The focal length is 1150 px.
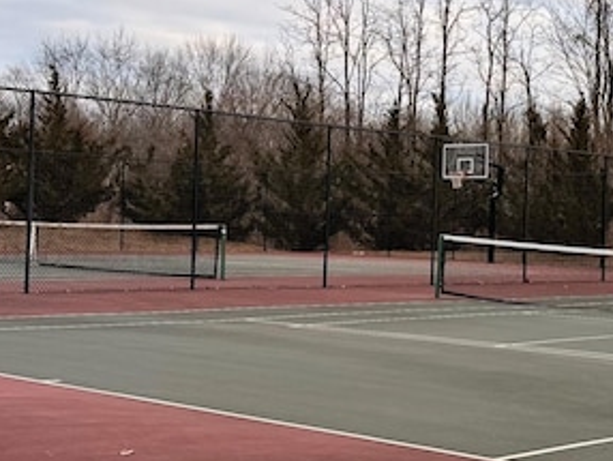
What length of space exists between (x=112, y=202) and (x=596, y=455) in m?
30.4

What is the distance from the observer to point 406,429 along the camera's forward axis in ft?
23.9

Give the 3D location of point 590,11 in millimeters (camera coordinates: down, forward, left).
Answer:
(-8183, 42158, -10577)

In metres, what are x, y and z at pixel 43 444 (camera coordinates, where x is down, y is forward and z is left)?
(1.19, 6.59, 1.44)

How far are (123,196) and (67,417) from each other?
91.8 feet

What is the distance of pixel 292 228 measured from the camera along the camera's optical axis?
3804cm

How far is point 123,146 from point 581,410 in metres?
30.8

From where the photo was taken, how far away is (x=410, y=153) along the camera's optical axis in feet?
117

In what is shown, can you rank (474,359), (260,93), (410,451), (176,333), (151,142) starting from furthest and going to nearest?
(260,93) > (151,142) > (176,333) > (474,359) > (410,451)

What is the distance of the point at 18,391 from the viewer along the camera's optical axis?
8.62 metres

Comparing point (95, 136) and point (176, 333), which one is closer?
point (176, 333)

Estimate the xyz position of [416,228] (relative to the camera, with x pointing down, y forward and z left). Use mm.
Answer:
(-66, 35254, -3389)

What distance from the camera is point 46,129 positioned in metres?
37.7

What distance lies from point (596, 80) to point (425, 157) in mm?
10126

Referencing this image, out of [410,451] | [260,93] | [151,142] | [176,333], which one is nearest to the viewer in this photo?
[410,451]

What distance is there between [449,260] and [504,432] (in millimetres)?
26263

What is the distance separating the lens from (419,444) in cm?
675

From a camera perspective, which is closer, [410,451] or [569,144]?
[410,451]

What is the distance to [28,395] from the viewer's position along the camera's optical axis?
27.6 feet

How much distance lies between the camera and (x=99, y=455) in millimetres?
6332

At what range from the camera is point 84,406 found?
799 cm

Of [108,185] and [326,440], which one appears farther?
[108,185]

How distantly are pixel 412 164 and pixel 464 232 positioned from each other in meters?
2.69
